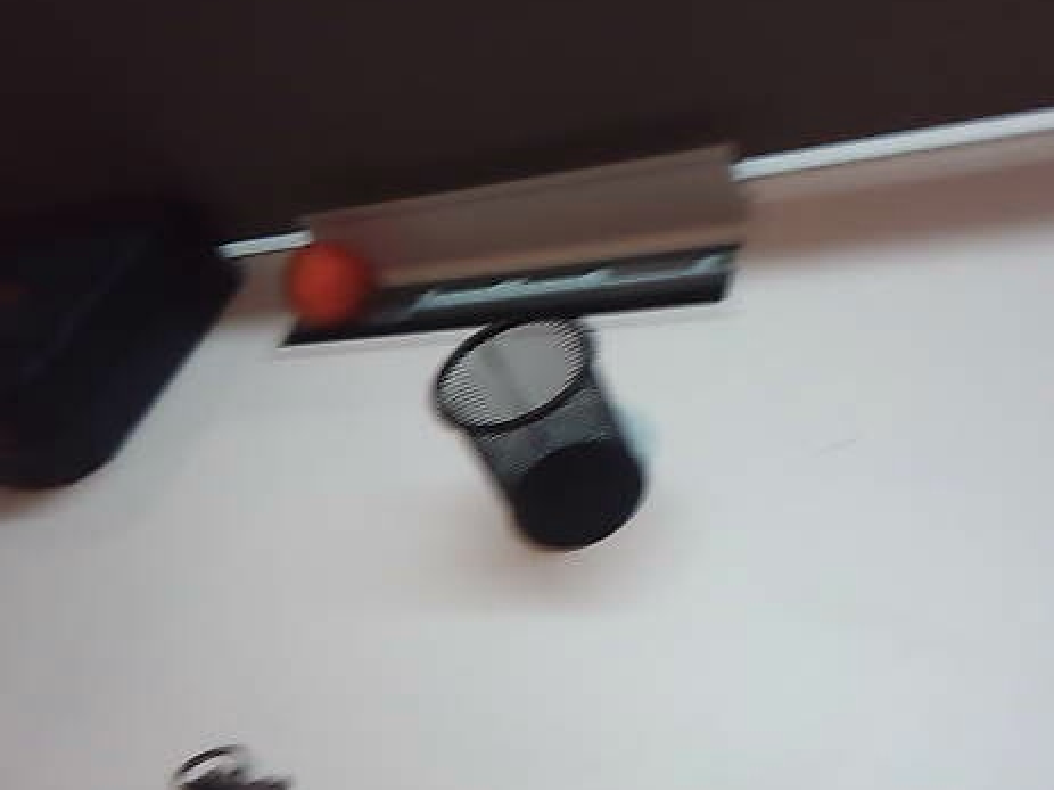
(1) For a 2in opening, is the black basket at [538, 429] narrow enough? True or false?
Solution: false
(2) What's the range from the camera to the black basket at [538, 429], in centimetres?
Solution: ~50.8cm
